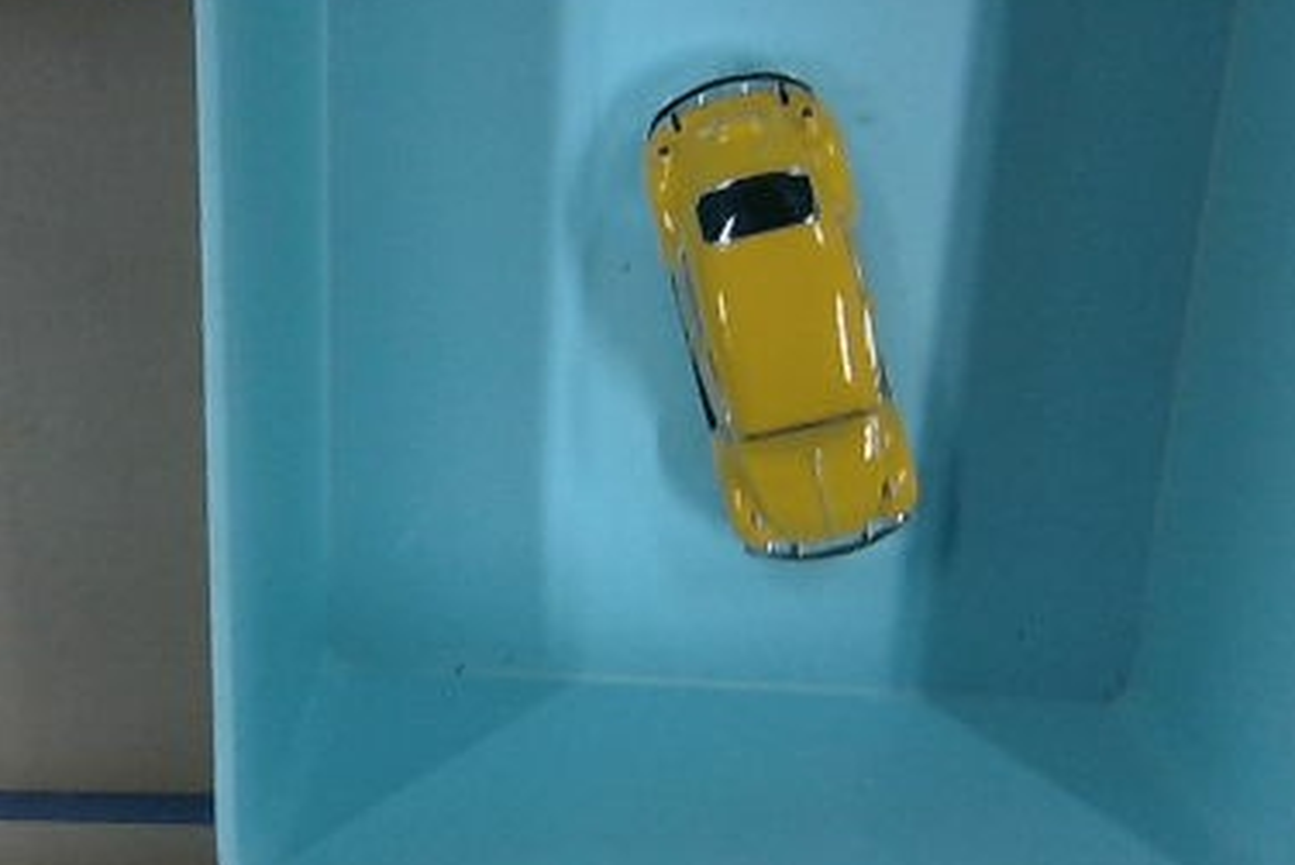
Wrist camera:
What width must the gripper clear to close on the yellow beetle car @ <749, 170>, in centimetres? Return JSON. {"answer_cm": 4.1}
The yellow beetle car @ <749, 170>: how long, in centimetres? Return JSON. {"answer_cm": 12.0}
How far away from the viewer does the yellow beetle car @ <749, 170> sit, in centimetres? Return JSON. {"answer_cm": 36.7}
